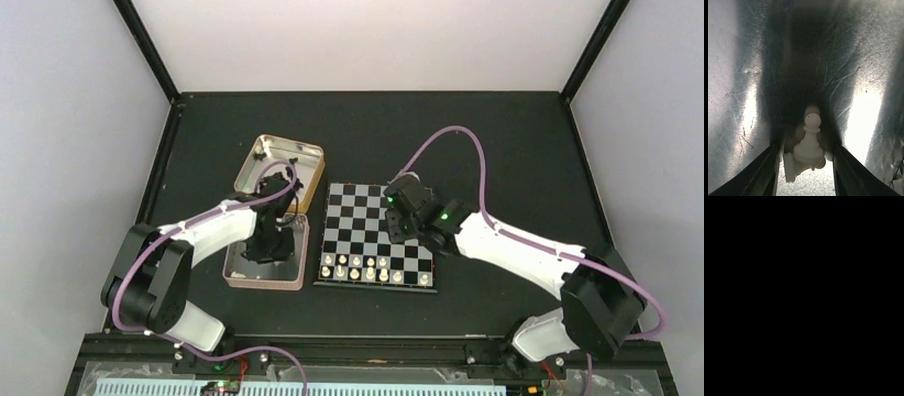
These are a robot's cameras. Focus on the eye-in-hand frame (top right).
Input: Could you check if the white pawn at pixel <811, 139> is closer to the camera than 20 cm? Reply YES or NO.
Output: YES
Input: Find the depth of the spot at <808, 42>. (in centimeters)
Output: 7.5 cm
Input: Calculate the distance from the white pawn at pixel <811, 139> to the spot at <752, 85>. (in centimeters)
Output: 4.2 cm
